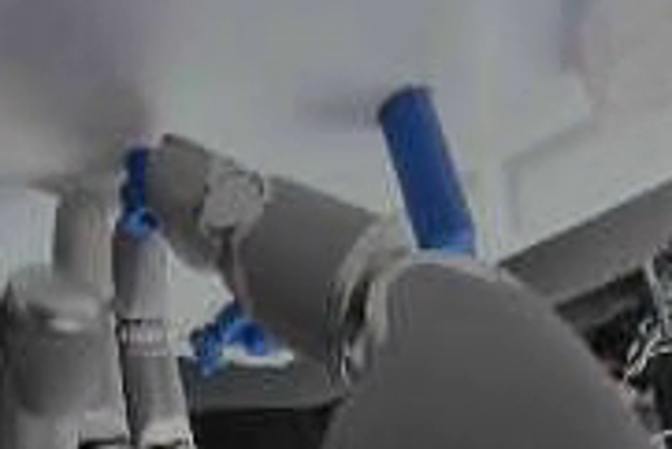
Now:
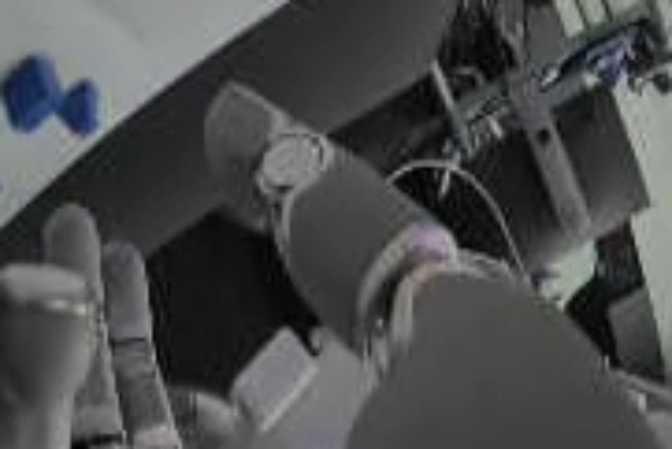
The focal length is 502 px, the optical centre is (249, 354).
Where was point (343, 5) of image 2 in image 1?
[624, 216]
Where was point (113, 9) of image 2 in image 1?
[511, 211]
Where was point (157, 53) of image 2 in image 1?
[510, 240]
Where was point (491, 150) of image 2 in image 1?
out of view
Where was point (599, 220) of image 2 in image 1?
out of view
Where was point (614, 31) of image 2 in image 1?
out of view
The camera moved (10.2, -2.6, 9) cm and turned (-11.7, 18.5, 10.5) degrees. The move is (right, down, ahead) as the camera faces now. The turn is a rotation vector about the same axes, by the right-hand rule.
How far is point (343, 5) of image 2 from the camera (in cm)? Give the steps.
Same point in image 1: (624, 216)
Lens distortion: too large to triangulate
Depth by eye ~ 30.6 cm
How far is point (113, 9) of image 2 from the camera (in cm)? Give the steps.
Same point in image 1: (511, 211)
Lens distortion: too large to triangulate
Depth by eye ~ 18.8 cm
